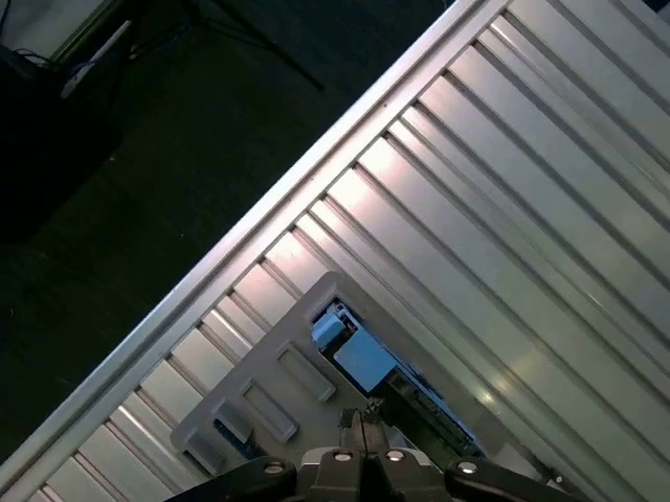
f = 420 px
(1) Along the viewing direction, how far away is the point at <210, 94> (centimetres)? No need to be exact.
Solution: 120 centimetres
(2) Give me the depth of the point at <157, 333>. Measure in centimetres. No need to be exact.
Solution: 37 centimetres
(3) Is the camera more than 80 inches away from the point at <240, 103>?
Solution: no
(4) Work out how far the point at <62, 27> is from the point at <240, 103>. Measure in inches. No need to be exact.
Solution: 19 inches
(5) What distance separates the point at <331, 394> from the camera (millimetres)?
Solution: 352 millimetres
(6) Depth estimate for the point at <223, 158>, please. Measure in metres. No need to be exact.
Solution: 1.19 metres
